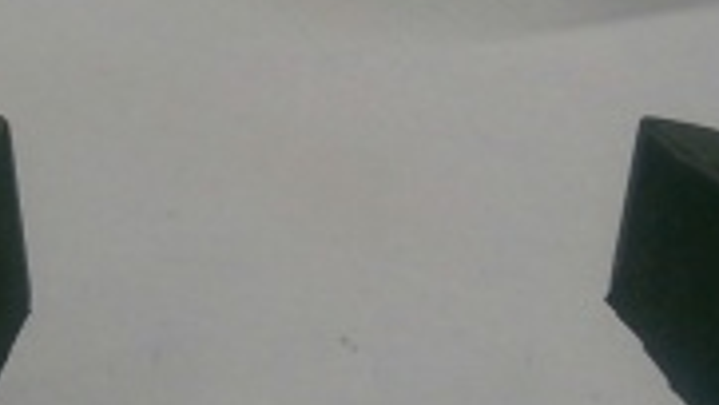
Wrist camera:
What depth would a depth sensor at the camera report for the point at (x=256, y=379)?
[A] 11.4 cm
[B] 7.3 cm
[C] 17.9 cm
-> C
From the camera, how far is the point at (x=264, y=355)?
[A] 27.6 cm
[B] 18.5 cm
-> B
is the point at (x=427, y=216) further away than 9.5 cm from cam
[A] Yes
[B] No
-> A
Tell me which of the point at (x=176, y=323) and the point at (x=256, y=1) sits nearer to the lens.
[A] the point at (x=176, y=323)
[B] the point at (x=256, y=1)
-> A
